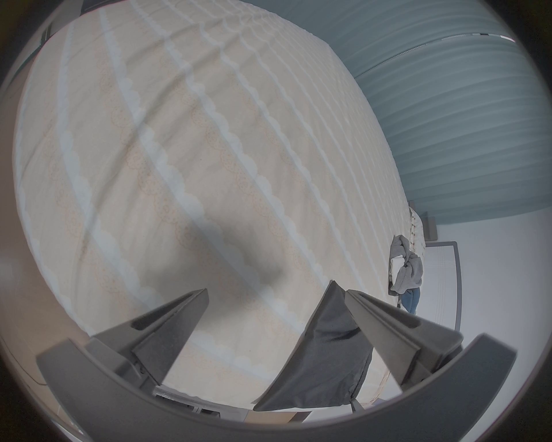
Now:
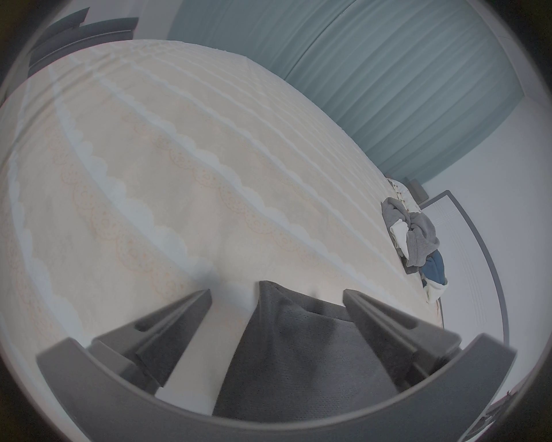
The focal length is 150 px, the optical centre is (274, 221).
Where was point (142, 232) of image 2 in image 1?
[303, 252]
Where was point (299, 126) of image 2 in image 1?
[364, 164]
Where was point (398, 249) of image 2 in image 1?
[390, 275]
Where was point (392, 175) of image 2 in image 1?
[416, 204]
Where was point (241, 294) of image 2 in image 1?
[326, 282]
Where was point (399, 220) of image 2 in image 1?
[400, 256]
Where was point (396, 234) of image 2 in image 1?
[393, 265]
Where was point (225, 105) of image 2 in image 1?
[330, 146]
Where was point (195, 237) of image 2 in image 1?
[318, 256]
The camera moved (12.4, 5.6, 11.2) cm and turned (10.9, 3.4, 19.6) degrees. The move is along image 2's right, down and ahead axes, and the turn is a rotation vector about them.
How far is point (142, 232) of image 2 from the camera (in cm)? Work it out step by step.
Same point in image 1: (303, 252)
Lens distortion: too large to triangulate
Depth by eye ≈ 7.1 cm
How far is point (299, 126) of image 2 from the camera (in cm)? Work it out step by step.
Same point in image 1: (364, 164)
Lens distortion: too large to triangulate
Depth by eye ≈ 31.5 cm
